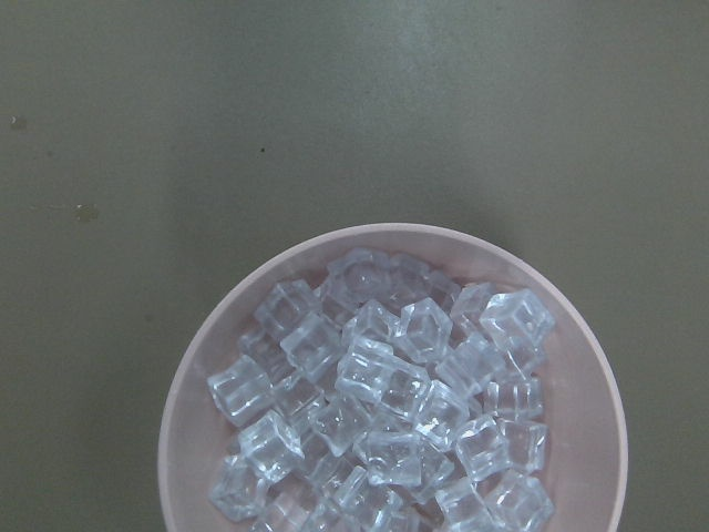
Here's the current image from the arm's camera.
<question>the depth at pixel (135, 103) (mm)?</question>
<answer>about 313 mm</answer>
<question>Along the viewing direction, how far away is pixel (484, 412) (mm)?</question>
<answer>about 261 mm</answer>
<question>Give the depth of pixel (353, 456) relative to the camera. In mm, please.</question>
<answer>about 255 mm</answer>
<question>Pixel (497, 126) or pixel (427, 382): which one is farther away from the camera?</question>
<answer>pixel (497, 126)</answer>
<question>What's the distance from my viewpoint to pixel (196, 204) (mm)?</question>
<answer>about 314 mm</answer>
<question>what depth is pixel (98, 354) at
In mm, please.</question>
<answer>about 309 mm</answer>
